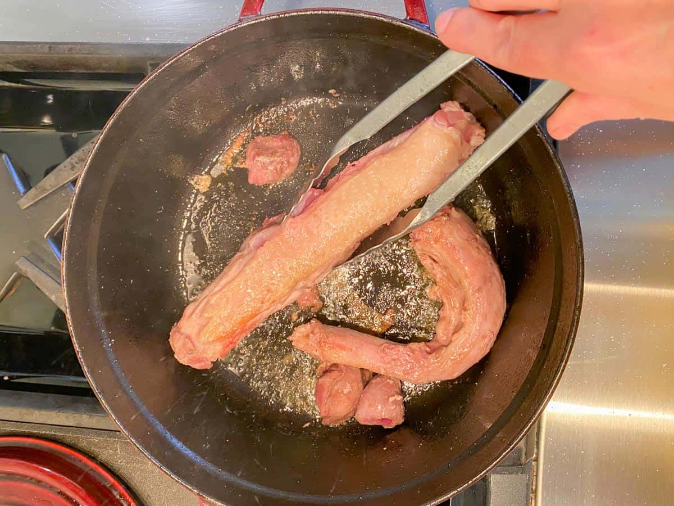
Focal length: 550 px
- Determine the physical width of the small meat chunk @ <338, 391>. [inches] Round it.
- Looks like 1 inch.
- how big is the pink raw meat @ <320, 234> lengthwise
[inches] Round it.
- It's about 8 inches long.
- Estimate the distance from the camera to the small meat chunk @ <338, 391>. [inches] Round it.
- It's about 13 inches away.
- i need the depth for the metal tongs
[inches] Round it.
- Roughly 11 inches.
